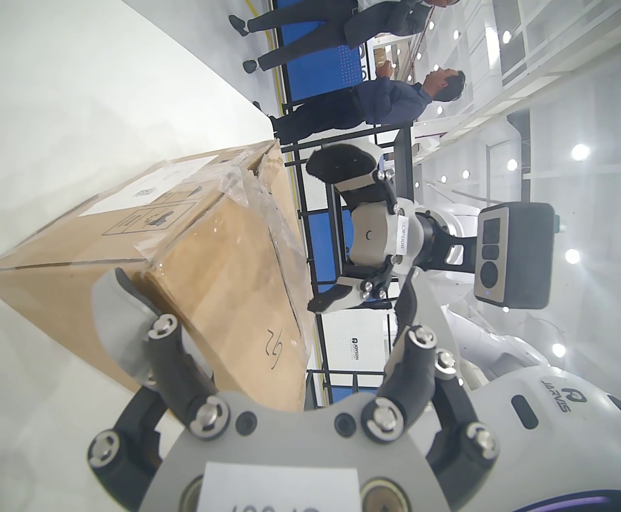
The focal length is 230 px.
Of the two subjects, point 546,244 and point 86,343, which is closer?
point 546,244

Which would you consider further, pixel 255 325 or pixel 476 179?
pixel 476 179

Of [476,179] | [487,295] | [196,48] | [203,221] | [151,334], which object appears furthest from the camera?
[476,179]

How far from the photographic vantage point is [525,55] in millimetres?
2989

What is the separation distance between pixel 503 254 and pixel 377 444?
0.15 meters

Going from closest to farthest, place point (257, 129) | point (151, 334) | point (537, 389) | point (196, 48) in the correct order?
point (151, 334) → point (537, 389) → point (257, 129) → point (196, 48)

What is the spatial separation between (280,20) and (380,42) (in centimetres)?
327.2

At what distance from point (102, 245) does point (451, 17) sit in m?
6.28

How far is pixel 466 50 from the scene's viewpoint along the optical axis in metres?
3.78

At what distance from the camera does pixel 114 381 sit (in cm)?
22.2

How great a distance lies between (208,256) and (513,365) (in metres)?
0.69

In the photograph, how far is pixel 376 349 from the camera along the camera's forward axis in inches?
133.36

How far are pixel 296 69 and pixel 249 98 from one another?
1298 mm

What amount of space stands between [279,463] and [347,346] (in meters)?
3.75

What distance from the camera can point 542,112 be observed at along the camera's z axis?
3.44 metres

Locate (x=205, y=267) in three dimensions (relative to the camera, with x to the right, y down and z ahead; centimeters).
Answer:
(-5.0, 0.4, 12.7)

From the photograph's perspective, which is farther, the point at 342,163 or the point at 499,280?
the point at 342,163

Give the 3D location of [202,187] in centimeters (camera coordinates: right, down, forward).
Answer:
(-6.4, -5.0, 15.8)

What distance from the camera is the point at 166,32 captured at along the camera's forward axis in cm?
114.6

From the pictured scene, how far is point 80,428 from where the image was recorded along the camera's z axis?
0.19 metres

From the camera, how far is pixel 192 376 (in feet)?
0.24

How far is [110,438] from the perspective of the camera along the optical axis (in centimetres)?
6.4

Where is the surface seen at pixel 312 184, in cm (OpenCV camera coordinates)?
(21.3, -104.2, 317.2)
